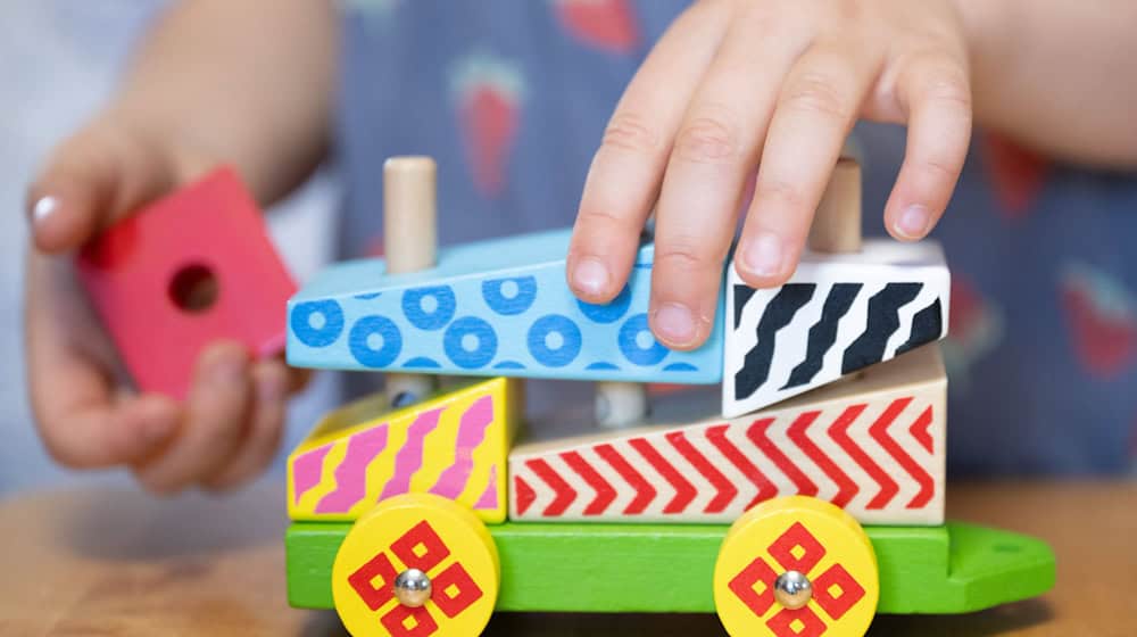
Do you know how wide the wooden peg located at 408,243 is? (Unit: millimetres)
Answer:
9 mm.
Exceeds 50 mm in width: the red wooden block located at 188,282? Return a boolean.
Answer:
False
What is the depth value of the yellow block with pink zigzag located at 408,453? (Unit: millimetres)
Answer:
282 mm.
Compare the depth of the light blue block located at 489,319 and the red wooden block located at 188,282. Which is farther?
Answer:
The red wooden block.
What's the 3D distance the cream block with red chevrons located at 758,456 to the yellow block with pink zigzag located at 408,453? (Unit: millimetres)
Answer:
55 mm.
